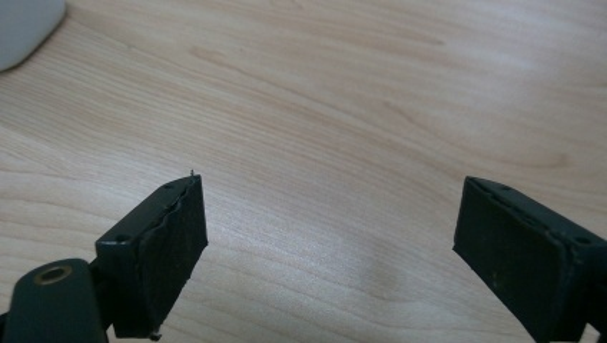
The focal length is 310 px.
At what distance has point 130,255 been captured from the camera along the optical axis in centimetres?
6.1

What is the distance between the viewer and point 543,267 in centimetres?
6.5

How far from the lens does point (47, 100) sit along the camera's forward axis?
16.5cm

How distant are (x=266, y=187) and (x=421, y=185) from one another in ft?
0.250

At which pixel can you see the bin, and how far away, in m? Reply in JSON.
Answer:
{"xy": [25, 27], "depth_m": 0.167}

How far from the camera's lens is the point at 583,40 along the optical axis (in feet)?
0.654

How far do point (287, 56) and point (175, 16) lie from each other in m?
0.077

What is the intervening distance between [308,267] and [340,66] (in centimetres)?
11.5

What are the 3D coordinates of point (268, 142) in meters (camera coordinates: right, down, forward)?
(-0.018, -0.015, 0.160)

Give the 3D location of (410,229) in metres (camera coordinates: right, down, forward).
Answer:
(0.050, 0.027, 0.145)

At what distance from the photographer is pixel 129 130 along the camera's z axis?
160 millimetres

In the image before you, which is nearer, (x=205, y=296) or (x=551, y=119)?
(x=205, y=296)

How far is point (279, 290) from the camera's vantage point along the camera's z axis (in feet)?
0.432

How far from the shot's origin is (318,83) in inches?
6.95

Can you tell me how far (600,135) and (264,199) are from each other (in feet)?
0.614

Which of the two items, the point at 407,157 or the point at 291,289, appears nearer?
the point at 291,289

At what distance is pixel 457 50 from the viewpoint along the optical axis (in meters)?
0.191

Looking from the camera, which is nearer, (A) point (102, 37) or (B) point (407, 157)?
(B) point (407, 157)
